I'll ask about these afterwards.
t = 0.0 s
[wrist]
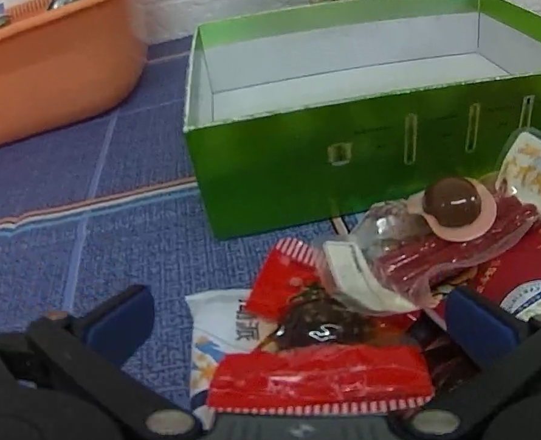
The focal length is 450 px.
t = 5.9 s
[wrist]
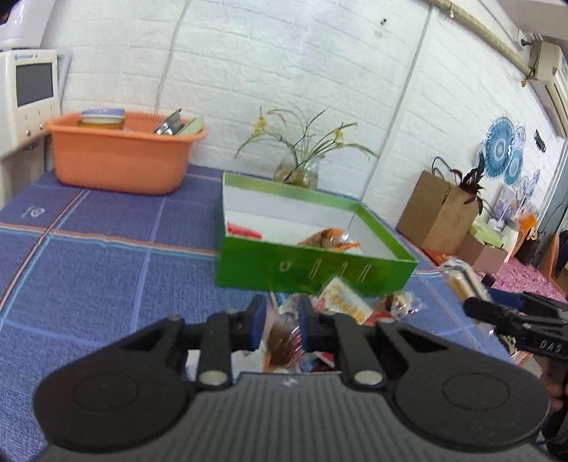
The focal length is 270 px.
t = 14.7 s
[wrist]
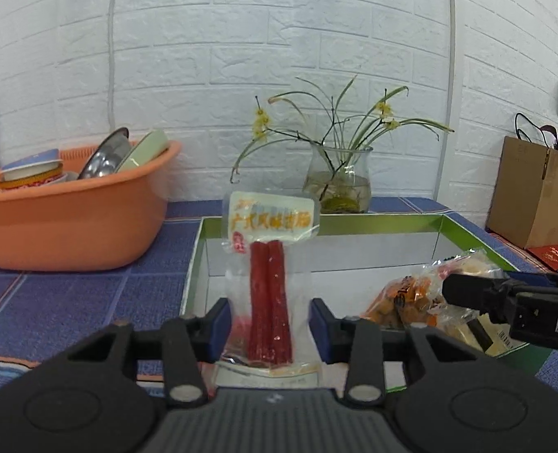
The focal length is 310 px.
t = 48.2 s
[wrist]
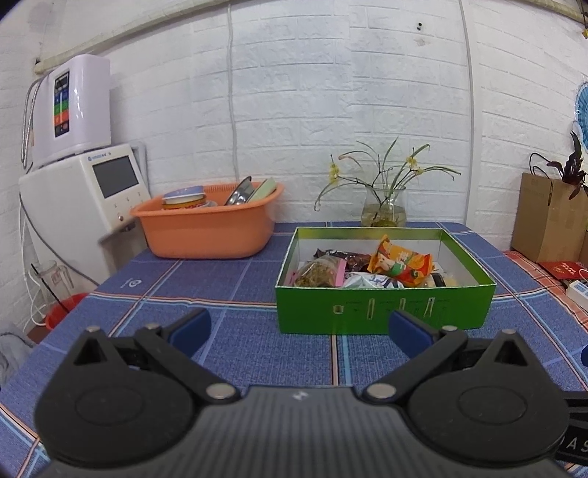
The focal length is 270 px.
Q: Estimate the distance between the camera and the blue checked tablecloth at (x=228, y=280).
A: 46.8 centimetres.
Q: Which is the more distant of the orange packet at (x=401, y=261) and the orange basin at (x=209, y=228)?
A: The orange basin.
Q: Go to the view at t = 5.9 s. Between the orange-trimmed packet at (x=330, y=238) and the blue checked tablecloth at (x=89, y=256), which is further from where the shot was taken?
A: The orange-trimmed packet.
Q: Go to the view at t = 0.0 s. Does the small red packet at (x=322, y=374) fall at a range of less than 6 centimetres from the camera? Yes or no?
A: No.
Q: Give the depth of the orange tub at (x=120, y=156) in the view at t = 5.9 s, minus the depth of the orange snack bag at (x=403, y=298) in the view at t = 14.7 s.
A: 11.6 centimetres.
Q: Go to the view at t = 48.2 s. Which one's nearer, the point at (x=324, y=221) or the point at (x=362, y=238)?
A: The point at (x=362, y=238).
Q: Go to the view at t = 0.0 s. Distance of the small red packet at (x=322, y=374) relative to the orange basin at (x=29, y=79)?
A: 37.3 centimetres.
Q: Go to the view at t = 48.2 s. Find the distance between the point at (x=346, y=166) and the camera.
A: 69.5 centimetres.
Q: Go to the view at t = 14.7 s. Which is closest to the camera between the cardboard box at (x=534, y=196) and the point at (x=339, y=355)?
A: The point at (x=339, y=355).
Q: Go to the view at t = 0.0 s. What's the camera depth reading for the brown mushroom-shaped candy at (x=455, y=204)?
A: 17.9 centimetres.
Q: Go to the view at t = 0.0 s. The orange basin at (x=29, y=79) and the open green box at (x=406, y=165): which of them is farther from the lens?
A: The orange basin.
